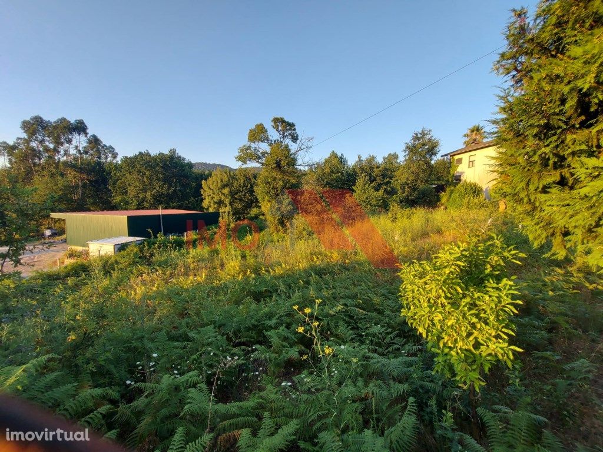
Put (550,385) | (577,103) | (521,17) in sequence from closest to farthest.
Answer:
(550,385)
(577,103)
(521,17)

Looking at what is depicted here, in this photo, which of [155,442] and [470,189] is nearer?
[155,442]

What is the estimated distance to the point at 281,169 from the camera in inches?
675

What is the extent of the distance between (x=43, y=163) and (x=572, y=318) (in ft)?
166

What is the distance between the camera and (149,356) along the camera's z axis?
2.74m

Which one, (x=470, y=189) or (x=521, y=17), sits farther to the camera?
(x=470, y=189)

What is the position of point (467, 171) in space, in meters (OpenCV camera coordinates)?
(12.65, -4.16, 18.66)

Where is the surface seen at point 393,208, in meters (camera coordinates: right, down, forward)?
(4.84, -0.91, 12.83)

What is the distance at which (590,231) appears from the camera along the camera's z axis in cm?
358

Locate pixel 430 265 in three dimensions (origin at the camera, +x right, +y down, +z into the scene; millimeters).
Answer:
(1275, 392, 2412)

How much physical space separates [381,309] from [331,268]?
2.09 metres

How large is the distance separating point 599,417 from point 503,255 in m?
1.48

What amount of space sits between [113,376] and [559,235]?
260 inches

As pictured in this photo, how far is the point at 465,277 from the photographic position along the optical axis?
88.6 inches

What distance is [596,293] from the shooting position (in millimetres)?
3908

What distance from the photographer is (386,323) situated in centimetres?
355

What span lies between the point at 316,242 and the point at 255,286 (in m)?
3.68

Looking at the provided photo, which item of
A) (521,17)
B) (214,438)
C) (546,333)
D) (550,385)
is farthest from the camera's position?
(521,17)

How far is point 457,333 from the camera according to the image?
6.86 ft

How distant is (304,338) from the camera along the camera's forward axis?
339cm

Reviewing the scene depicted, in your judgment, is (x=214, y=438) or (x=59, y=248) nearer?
(x=214, y=438)

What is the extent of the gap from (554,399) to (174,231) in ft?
69.4

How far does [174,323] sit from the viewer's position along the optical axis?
3588mm
